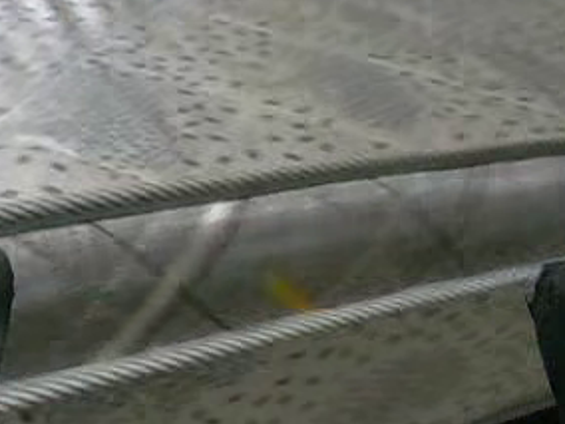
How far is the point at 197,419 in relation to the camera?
392 mm

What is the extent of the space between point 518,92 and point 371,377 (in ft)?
0.692

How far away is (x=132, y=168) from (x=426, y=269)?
16.3 cm

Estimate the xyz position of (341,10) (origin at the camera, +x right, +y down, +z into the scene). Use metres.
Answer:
(0.041, -0.145, 0.597)

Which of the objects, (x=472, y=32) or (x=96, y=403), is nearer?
(x=96, y=403)

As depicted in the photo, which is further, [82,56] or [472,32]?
[472,32]

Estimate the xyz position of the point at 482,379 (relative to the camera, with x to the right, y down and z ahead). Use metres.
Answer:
(0.124, 0.105, 0.516)

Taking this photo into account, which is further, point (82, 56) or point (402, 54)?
point (402, 54)

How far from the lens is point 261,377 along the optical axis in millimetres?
398

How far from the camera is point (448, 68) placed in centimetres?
54.3

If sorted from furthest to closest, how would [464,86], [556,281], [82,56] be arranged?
[464,86] → [82,56] → [556,281]

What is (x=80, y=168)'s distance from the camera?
1.187ft

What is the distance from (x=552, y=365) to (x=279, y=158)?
307mm

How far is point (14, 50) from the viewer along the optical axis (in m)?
0.447

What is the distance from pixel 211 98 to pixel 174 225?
11.6 cm

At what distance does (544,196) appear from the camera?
0.462m

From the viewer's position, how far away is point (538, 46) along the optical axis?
609mm

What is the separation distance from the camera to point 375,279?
1.351 feet

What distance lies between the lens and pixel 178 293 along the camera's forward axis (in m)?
0.353

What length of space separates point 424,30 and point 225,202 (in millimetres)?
287

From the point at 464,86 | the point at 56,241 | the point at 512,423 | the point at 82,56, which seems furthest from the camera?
the point at 512,423

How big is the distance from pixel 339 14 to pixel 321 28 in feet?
0.117

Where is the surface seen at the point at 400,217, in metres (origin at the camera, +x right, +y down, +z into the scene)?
(0.058, 0.003, 0.413)
